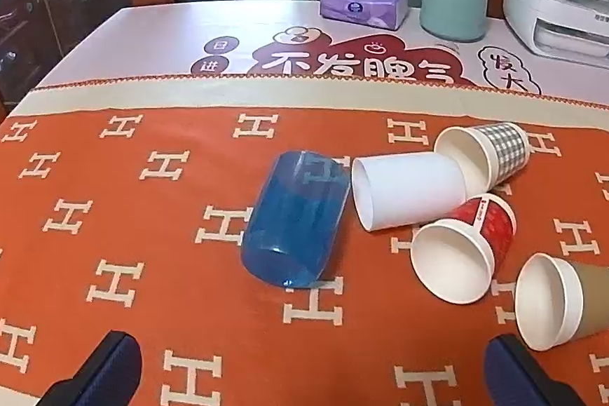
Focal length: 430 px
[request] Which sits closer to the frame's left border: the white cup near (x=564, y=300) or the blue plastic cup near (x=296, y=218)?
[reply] the blue plastic cup
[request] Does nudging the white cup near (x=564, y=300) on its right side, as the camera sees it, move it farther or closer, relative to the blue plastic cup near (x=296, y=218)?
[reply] closer
